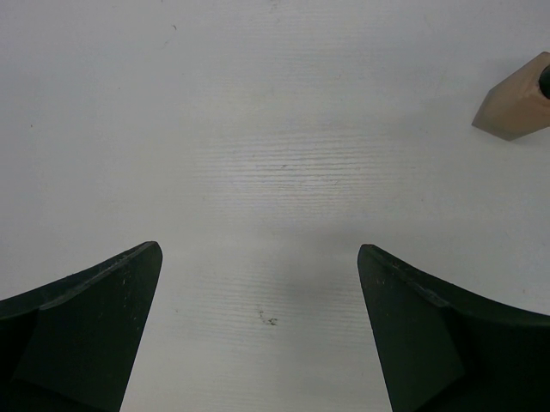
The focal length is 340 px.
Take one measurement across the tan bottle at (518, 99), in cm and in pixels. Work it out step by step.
True span ≈ 4.2 cm
Opposite edges: (504, 80), (540, 129)
Span in pixels = √((540 - 504)² + (129 - 80)²) = 61 px
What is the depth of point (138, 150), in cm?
29.7
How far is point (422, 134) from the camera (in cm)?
26.2
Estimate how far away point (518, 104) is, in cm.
20.2
